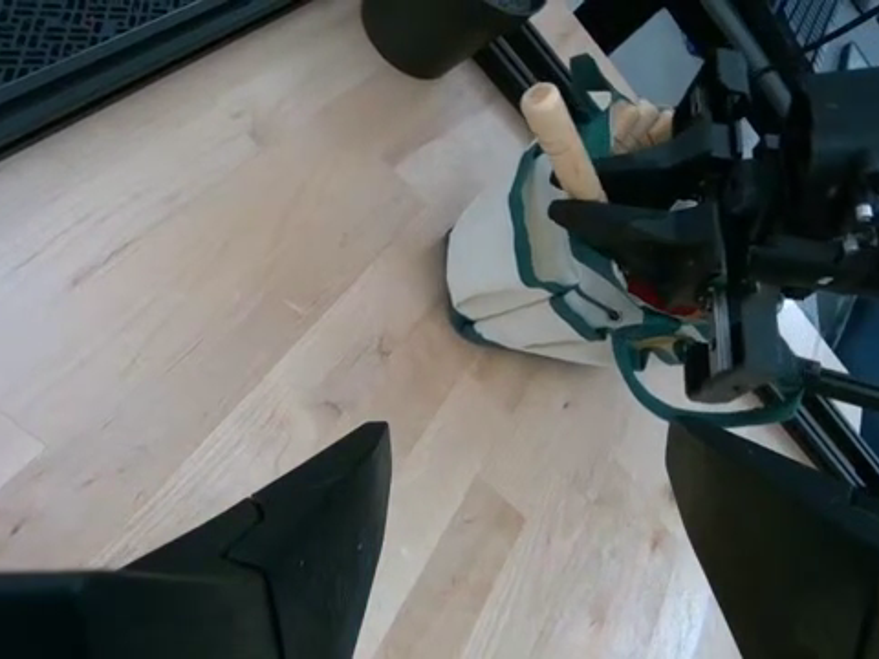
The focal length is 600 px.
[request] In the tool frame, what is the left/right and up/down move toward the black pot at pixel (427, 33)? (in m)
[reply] Left 0.04 m; up 0.11 m
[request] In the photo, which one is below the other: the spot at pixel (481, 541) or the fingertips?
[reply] The spot at pixel (481, 541)
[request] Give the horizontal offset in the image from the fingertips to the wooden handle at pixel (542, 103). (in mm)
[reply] Right 17 mm
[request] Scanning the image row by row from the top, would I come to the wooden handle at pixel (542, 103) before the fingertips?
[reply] Yes
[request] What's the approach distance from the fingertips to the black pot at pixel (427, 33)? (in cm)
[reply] Around 36 cm
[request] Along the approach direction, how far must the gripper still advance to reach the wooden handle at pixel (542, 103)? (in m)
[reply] Around 0.15 m
